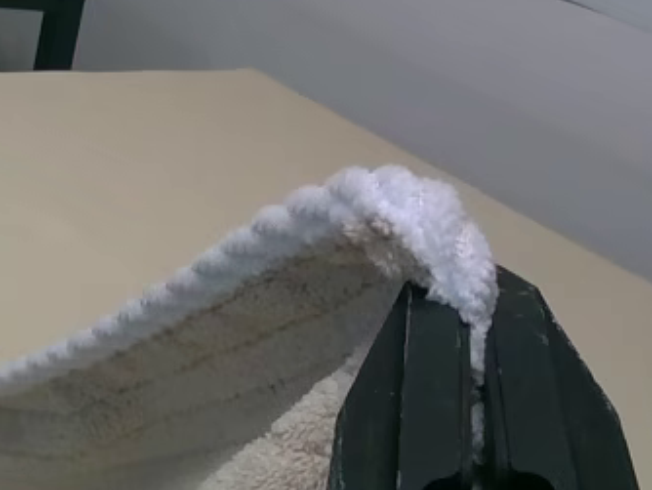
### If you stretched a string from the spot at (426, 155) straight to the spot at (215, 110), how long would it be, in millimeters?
484mm

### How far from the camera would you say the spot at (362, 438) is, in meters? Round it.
0.09m

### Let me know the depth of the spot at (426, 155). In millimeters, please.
1421mm

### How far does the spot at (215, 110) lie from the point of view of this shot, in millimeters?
1077mm

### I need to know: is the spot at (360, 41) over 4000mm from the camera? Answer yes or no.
No

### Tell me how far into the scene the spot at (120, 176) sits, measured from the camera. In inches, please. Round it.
31in

